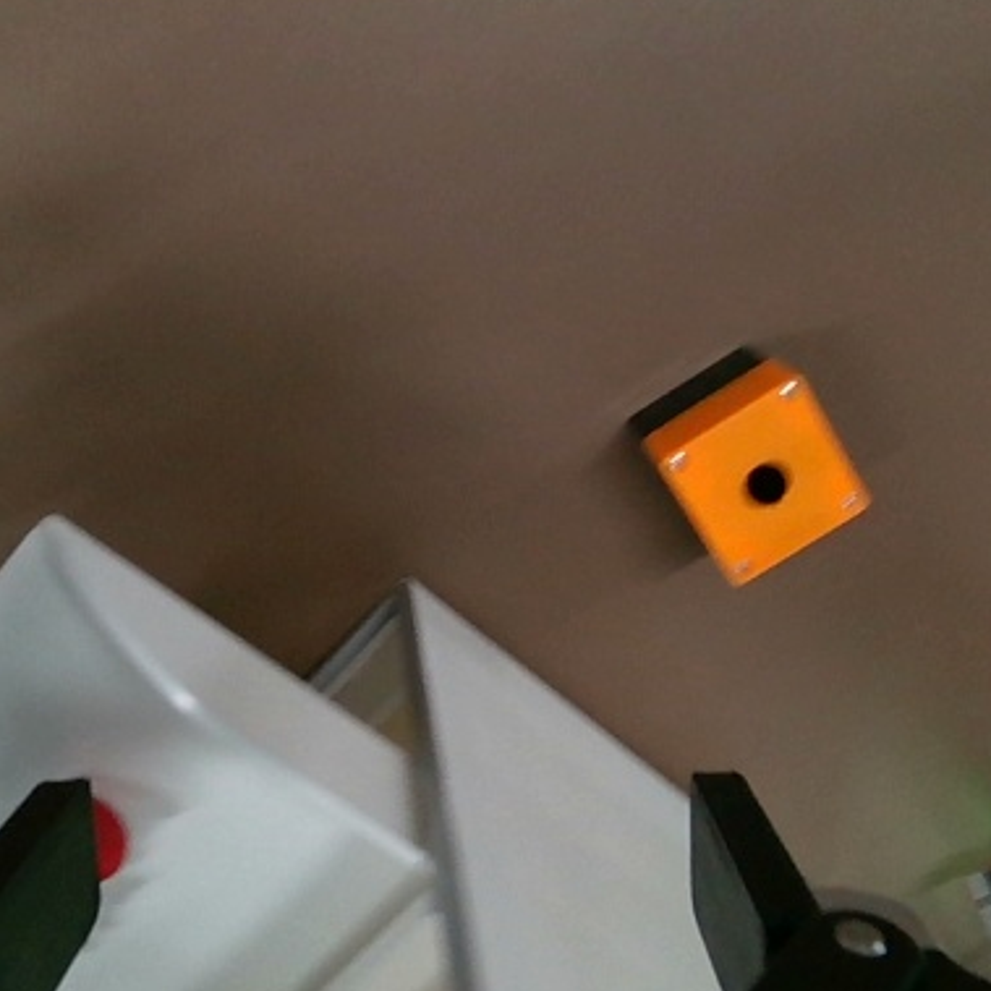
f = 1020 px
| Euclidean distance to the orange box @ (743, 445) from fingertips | 33 cm |
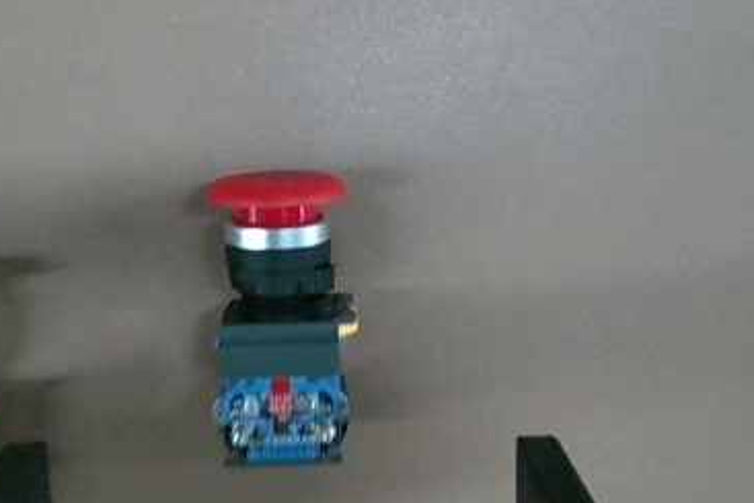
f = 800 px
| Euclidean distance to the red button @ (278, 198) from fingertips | 7 cm |
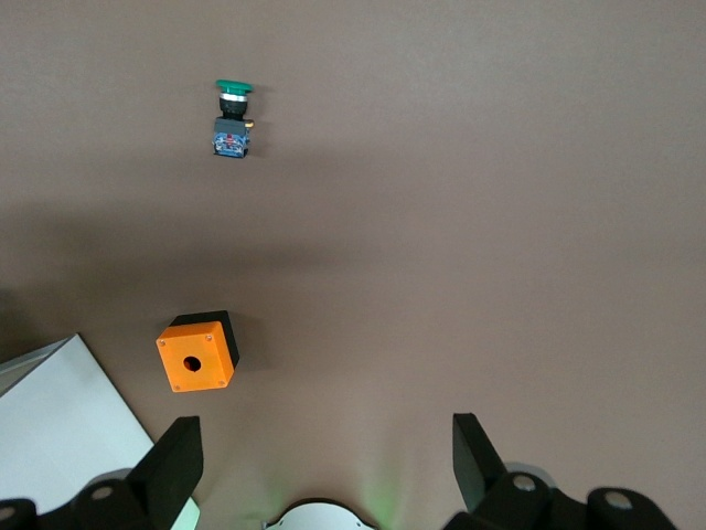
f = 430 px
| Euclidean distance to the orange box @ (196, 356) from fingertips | 40 cm |
